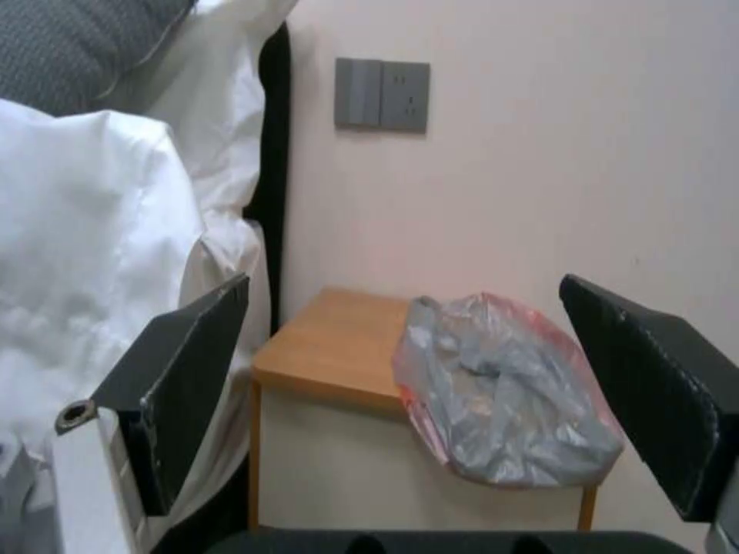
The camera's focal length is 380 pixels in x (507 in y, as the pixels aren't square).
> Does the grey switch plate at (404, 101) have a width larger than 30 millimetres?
Yes
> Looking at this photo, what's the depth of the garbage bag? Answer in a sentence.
The garbage bag sits 382 millimetres from the camera.
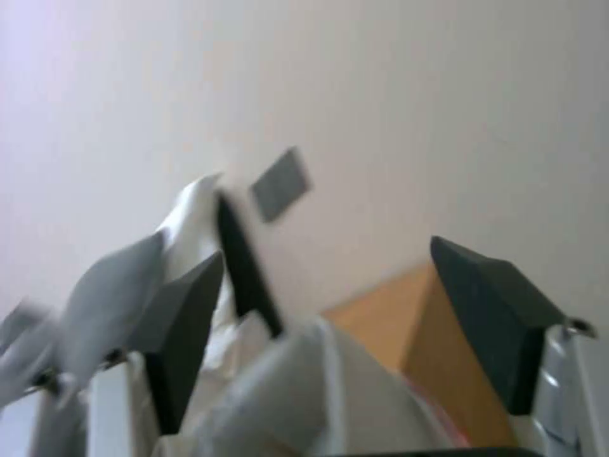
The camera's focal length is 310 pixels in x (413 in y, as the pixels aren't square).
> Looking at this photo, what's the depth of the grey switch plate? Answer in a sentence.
The grey switch plate sits 829 millimetres from the camera.
